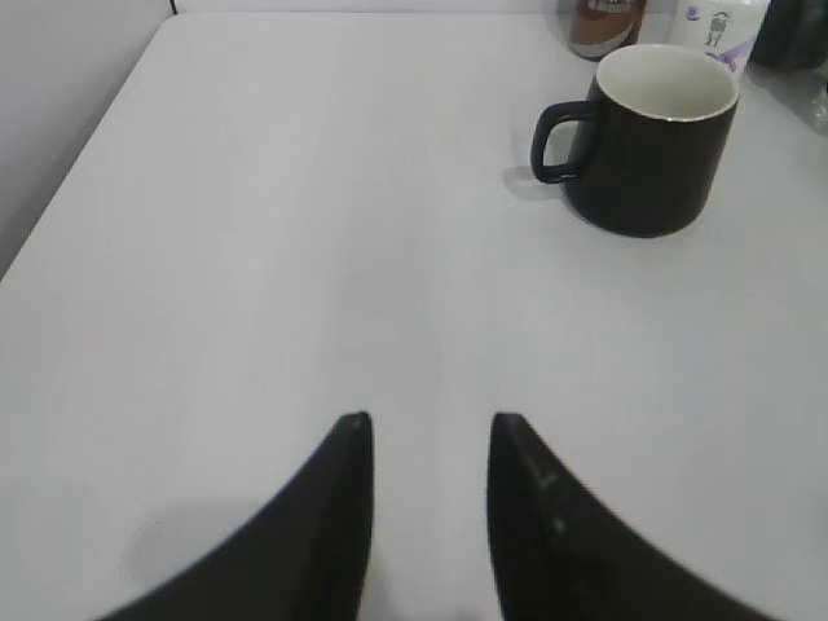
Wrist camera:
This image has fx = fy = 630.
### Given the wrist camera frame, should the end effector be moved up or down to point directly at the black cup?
Up

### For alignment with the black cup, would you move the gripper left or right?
Right

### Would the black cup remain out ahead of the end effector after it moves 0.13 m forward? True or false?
True

